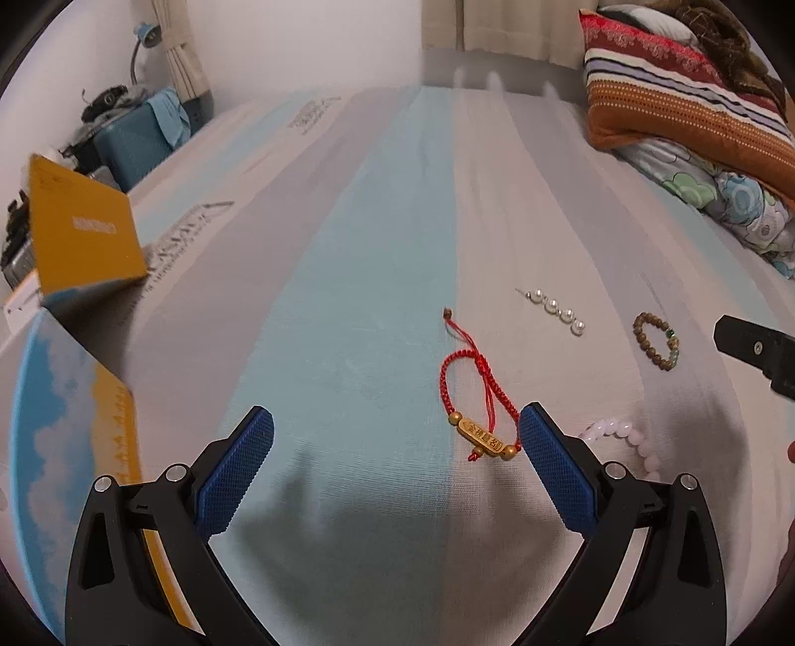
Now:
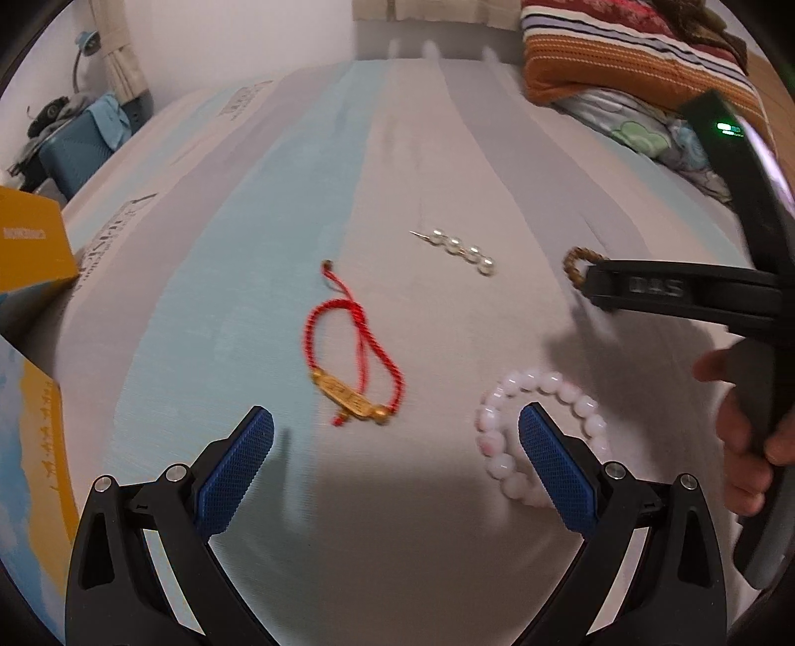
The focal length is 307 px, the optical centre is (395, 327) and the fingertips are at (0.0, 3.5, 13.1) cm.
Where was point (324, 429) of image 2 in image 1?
[460, 463]
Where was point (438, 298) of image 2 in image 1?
[543, 354]
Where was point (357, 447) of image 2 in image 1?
[487, 479]
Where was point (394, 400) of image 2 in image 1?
[517, 441]
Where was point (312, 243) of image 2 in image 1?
[424, 288]
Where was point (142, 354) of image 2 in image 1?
[251, 377]
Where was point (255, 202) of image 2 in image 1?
[355, 234]
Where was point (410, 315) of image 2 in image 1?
[523, 368]
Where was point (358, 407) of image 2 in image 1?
[493, 446]
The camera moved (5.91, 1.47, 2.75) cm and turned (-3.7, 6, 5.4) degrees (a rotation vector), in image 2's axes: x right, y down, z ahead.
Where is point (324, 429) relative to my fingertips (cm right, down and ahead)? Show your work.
In image 1: (460, 463)
Lens distortion: too large to triangulate
Depth: about 13.6 cm
Right of the camera: about -3.4 cm
Down from the camera: about 4.8 cm
Offset = (right, down, depth) - fingertips = (-3.4, 4.8, 13.6) - (0.0, 3.5, 13.1) = (-3.4, 1.3, 0.5) cm
Would closing now pinch that exact spot? maybe
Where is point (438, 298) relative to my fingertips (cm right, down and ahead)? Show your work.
In image 1: (543, 354)
Lens distortion: too large to triangulate
Depth: about 18.3 cm
Right of the camera = (x - centre x) * depth / focal length = (438 - 395) * 18.3 / 307 = 2.6 cm
Down from the camera = (y - centre y) * depth / focal length = (298 - 327) * 18.3 / 307 = -1.7 cm
Offset = (right, down, depth) - fingertips = (2.6, -1.7, 18.3) - (0.0, 3.5, 13.1) = (2.6, -5.2, 5.2) cm
Would closing now pinch that exact spot? no
